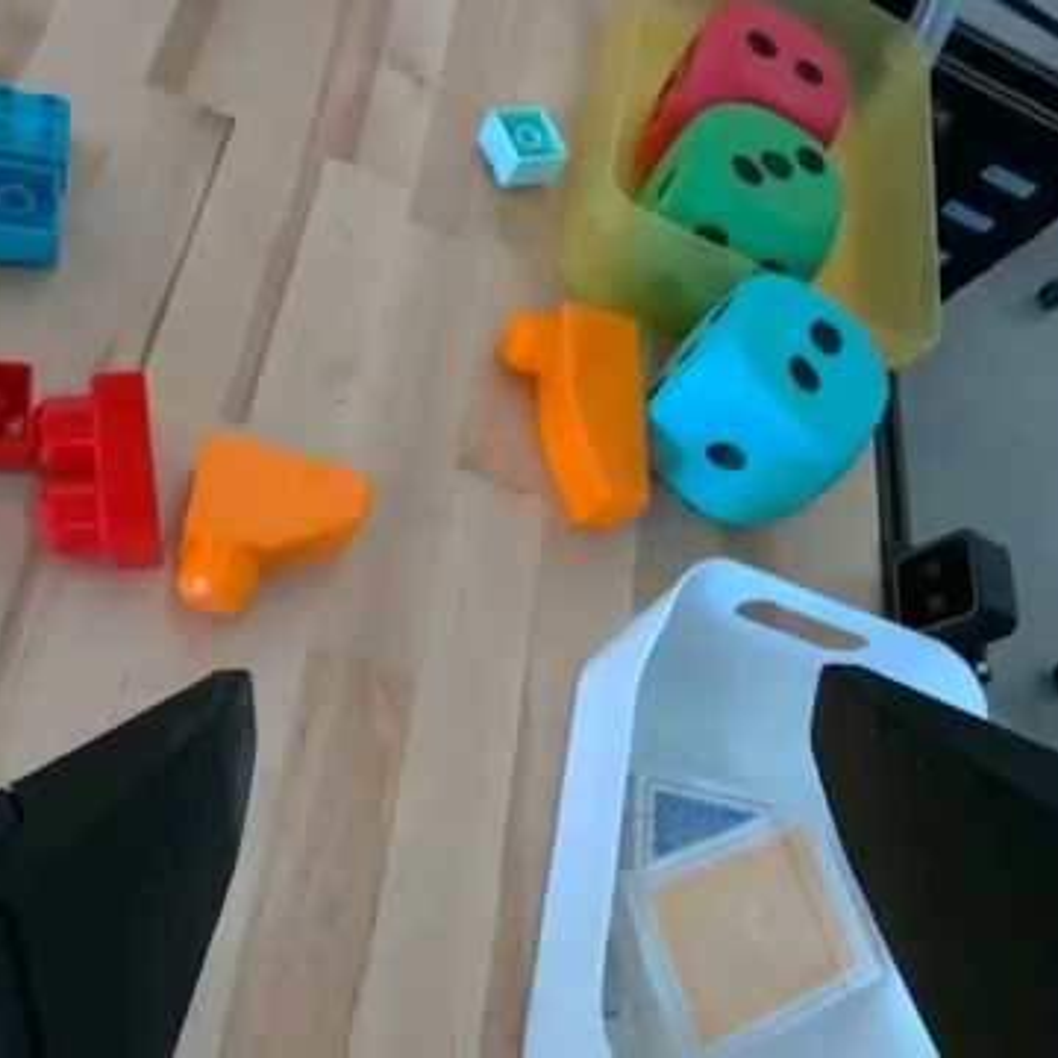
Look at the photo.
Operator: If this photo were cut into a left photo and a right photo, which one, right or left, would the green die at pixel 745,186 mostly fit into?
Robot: right
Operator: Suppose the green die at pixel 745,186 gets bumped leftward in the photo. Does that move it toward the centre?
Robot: yes
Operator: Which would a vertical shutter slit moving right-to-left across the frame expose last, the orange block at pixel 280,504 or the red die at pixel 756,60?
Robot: the orange block
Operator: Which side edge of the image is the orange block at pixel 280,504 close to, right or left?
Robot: left
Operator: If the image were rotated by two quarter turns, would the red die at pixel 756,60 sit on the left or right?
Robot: left
